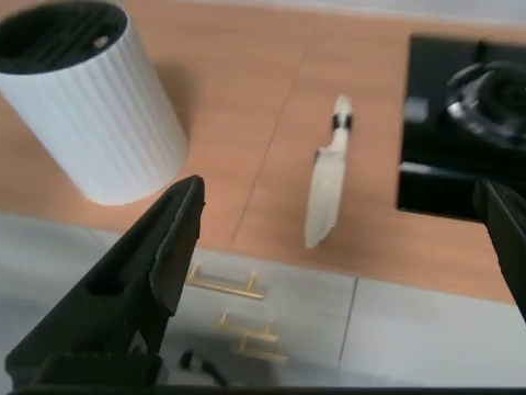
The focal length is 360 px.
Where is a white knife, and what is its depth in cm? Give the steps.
Position in the image: (330, 162)
Opposite edges: (313, 169), (344, 174)
Span in pixels = √((344 - 313)² + (174 - 169)²) = 31 px
True span ≈ 4.3 cm
Depth = focal length · true span / span in pixels = 360 · 4.3 / 31 = 49.9 cm
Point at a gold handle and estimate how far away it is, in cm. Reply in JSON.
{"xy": [247, 291], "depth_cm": 53.0}
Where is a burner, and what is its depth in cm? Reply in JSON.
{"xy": [519, 108], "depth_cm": 53.7}
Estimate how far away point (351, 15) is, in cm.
71.4
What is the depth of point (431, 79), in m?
0.595
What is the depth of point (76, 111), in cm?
35.6
